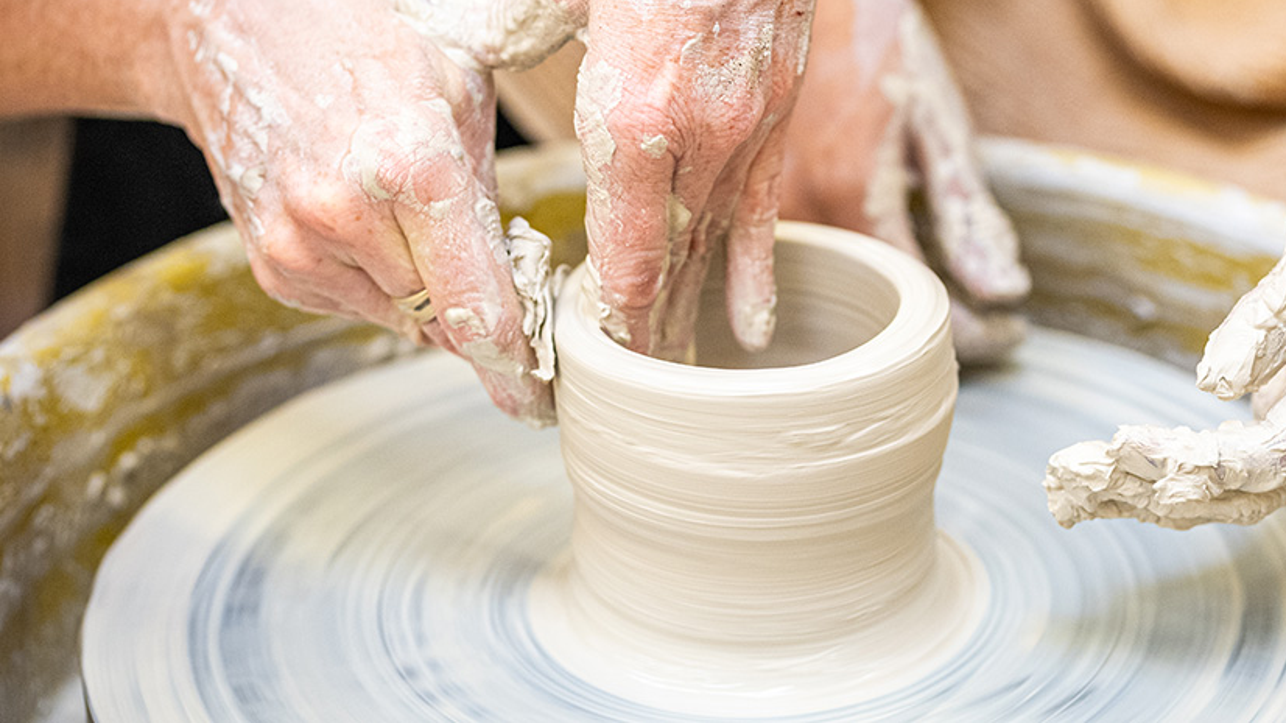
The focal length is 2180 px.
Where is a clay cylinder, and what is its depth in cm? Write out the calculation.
Location: (765, 462)
Endpoints: (590, 630), (942, 285)
Span in pixels = √((942 − 590)² + (630 − 285)²) = 493 px
Actual span ≈ 11.3 cm
Distance = focal length × actual span ÷ span in pixels = 2180 × 11.3 ÷ 493 = 50.0 cm
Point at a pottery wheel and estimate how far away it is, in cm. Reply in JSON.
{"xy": [481, 514], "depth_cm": 58.3}
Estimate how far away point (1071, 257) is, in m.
0.687
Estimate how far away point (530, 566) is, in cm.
56.1
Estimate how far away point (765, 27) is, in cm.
48.9
